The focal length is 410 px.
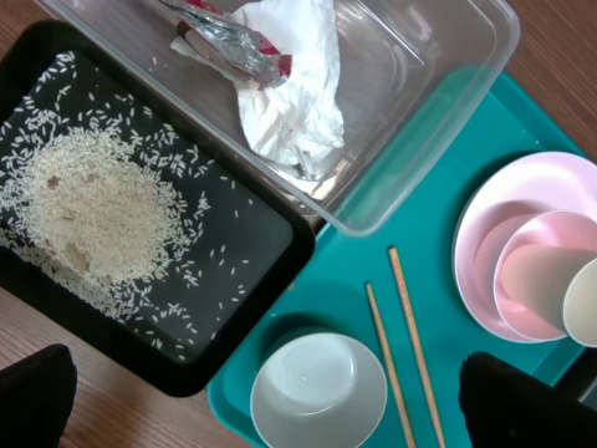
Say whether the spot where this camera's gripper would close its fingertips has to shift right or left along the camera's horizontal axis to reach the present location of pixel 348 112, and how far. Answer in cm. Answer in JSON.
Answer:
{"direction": "right", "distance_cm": 5.1}

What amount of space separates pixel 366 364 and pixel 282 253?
0.415ft

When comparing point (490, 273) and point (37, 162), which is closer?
point (37, 162)

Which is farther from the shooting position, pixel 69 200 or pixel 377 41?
pixel 377 41

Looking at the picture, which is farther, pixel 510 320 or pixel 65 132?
pixel 510 320

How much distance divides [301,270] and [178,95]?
7.24 inches

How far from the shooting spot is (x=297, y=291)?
37.8 cm

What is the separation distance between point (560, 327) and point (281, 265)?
233mm

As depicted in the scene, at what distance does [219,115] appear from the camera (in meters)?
0.34

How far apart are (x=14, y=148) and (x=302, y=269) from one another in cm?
26.1

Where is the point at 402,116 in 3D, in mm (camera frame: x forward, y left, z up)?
(368, -92, 96)

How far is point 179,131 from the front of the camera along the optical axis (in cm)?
33.6

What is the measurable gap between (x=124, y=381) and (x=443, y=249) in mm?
325

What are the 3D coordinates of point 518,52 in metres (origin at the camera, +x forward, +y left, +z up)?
(0.394, -0.207, 0.162)

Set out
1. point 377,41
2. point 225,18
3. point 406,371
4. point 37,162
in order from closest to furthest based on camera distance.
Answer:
point 225,18
point 37,162
point 377,41
point 406,371

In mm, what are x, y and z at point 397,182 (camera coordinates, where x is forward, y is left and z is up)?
(293, -70, 29)

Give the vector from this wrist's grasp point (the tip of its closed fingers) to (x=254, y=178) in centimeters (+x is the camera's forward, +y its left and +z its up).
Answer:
(25.9, 3.1, 7.4)

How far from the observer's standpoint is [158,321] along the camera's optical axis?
354mm

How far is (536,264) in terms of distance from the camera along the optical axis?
1.194 feet

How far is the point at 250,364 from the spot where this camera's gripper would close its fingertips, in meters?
0.30

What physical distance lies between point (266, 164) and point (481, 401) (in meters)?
0.28

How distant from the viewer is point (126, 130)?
0.33m

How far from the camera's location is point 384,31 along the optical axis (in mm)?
360

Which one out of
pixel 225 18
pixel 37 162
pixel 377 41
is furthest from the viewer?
pixel 377 41

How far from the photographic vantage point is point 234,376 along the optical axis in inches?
14.82

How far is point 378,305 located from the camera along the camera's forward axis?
39.7 cm

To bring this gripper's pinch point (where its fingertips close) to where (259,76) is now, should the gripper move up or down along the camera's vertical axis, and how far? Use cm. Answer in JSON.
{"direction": "up", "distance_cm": 14.1}
